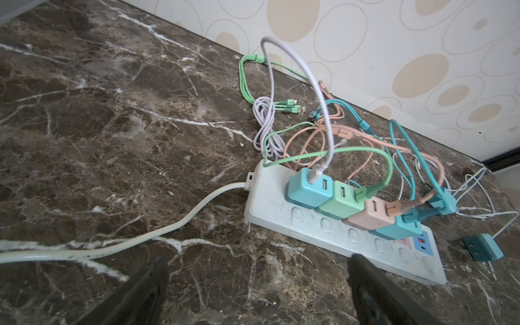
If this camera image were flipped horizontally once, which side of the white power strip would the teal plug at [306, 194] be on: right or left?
right
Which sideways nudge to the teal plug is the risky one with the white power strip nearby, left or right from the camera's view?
right
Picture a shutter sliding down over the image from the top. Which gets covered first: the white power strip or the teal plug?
the teal plug
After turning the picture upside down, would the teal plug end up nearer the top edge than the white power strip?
no
